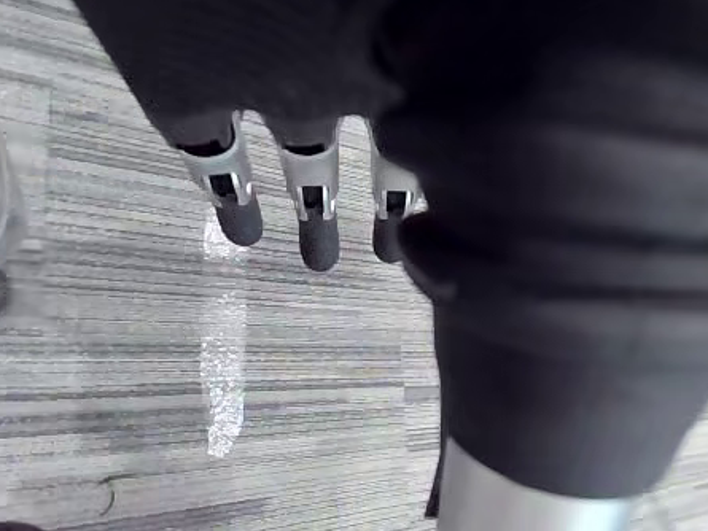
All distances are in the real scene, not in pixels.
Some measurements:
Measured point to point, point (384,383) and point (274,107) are 0.599 meters apart.
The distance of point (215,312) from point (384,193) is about 0.472 meters.
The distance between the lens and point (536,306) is 0.066 meters.
